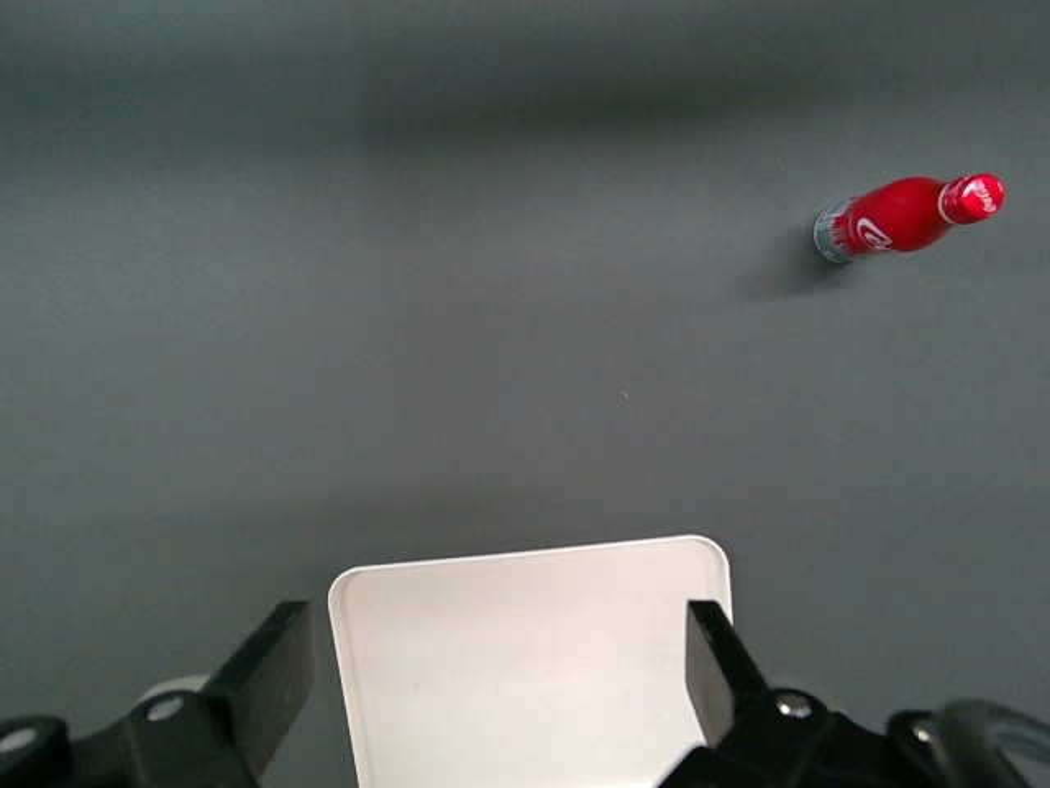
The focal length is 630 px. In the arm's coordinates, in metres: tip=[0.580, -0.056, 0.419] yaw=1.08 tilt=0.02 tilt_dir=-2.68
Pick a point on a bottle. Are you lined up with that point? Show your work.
Bottle: pixel (906, 214)
Where the gripper would land: (532, 400)
Offset right in the picture ≈ 0.258 m
Offset up in the picture ≈ 0.139 m
Picture right, in the arm's axes = (cos(yaw), sin(yaw)) = (cos(1.08), sin(1.08)) = (0.471, 0.882)
Picture up, in the arm's axes = (-sin(yaw), cos(yaw)) = (-0.882, 0.471)
Move = offset right × picture right + offset up × picture up = 0.258 × (0.471, 0.882) + 0.139 × (-0.882, 0.471) = (-0.001, 0.293) m
Target = tip + move = (0.580, -0.056) + (-0.001, 0.293) = (0.579, 0.237) m
Length of the move = √((-0.001)² + 0.293²) = 0.293 m
Lined up (within 0.02 m)? 0.293 ≥ 0.02, so no
